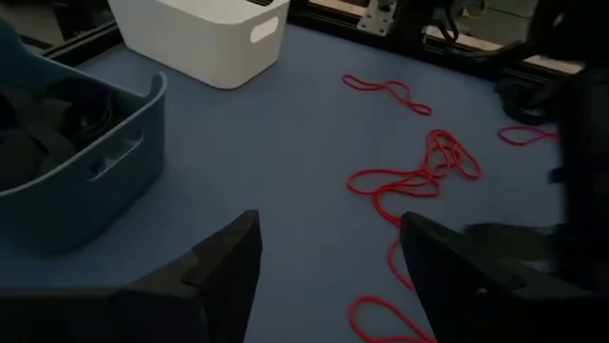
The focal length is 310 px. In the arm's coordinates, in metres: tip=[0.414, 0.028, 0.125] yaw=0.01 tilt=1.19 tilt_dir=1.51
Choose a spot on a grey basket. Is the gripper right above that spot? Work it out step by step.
Grey basket: pixel (58, 210)
Going straight down, the gripper lands: below the picture
Gap right in the picture ≈ -0.142 m
Gap up in the picture ≈ 0.045 m
Picture right, in the arm's axes = (cos(yaw), sin(yaw)) = (cos(0.01), sin(0.01)) = (1.000, 0.010)
Picture up, in the arm's axes = (-sin(yaw), cos(yaw)) = (-0.010, 1.000)
Move = gap right × picture right + gap up × picture up = -0.142 × (1.000, 0.010) + 0.045 × (-0.010, 1.000) = (-0.142, 0.044) m
New position = tip + move = (0.414, 0.028) + (-0.142, 0.044) = (0.272, 0.072) m
Distance to move = √((-0.142)² + 0.044²) = 0.149 m
Lined up (within 0.02 m)? 0.149 ≥ 0.02, so no
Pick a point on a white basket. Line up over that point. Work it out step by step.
White basket: pixel (210, 37)
Going straight down, the gripper lands: below the picture
Gap right in the picture ≈ -0.104 m
Gap up in the picture ≈ 0.258 m
Picture right, in the arm's axes = (cos(yaw), sin(yaw)) = (cos(0.01), sin(0.01)) = (1.000, 0.010)
Picture up, in the arm's axes = (-sin(yaw), cos(yaw)) = (-0.010, 1.000)
Move = gap right × picture right + gap up × picture up = -0.104 × (1.000, 0.010) + 0.258 × (-0.010, 1.000) = (-0.107, 0.257) m
New position = tip + move = (0.414, 0.028) + (-0.107, 0.257) = (0.307, 0.285) m
Distance to move = √((-0.107)² + 0.257²) = 0.278 m
Lined up already (within 0.02 m)? 0.278 ≥ 0.02, so no
